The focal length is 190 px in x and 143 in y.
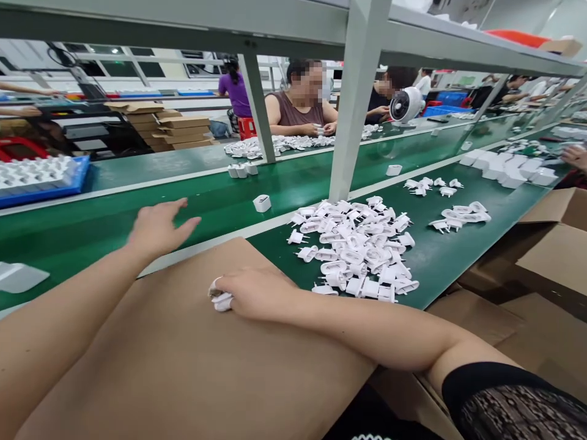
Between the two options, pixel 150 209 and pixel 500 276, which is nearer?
pixel 150 209

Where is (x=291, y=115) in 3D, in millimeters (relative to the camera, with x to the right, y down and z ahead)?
(-5, -792, 1118)

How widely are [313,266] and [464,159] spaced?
0.92 m

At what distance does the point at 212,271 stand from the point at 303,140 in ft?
3.05

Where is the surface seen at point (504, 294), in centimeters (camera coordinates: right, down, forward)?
(84.6, 39.7, 64.2)

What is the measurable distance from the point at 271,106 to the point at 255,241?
1.06 m

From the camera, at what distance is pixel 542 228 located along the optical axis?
19.60 inches

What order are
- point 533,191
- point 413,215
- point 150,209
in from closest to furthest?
point 150,209, point 413,215, point 533,191

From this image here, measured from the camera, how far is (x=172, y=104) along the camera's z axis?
2.62m

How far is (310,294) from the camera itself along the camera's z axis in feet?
0.79

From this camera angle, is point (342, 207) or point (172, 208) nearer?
point (172, 208)

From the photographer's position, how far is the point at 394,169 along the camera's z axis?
0.67 meters

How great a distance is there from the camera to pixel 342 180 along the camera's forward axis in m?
0.47

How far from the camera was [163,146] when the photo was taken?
2530mm

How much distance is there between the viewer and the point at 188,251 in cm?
42.6

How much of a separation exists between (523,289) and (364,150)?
161.4 centimetres

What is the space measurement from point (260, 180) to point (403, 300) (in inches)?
26.66

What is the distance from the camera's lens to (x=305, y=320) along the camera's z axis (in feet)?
0.74

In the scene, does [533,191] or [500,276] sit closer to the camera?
[533,191]

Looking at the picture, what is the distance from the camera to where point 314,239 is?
0.42m

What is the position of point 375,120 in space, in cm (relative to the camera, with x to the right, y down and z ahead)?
(71.6, -113.7, 158.4)

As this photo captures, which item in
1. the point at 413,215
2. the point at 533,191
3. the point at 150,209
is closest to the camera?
the point at 150,209

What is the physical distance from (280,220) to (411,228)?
32.6 cm
